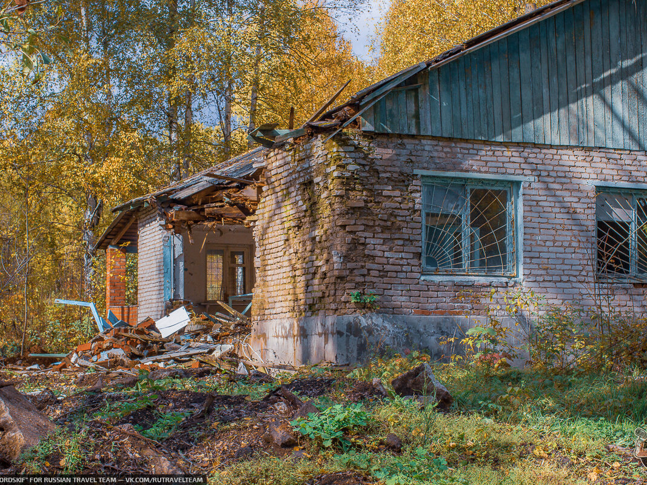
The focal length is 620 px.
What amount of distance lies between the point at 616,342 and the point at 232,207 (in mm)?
7019

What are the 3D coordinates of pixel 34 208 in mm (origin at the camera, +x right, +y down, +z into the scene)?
(-9227, -1074, 19660)

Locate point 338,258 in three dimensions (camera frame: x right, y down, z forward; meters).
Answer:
(0.20, 0.22, 8.43)

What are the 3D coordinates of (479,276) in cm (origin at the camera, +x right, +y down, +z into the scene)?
(228, 50, 901)

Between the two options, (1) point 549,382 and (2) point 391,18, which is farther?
(2) point 391,18

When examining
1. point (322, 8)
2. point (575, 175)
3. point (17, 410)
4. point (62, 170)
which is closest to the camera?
point (17, 410)

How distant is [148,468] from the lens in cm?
398

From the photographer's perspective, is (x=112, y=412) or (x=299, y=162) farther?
(x=299, y=162)

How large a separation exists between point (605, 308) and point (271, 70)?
13357 mm

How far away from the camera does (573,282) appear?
366 inches

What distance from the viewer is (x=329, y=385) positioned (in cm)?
673

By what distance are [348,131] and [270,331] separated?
11.2 feet

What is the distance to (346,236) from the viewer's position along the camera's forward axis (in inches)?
331

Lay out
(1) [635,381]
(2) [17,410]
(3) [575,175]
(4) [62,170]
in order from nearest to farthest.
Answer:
(2) [17,410], (1) [635,381], (3) [575,175], (4) [62,170]

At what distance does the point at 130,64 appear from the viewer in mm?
19992

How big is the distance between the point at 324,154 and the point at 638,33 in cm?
579

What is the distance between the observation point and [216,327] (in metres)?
12.1

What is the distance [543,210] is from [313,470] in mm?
6426

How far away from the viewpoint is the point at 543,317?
27.4 feet

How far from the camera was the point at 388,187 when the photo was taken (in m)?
8.65

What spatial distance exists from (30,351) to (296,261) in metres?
6.93

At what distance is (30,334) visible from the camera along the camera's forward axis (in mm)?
14379

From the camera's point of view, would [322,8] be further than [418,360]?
Yes
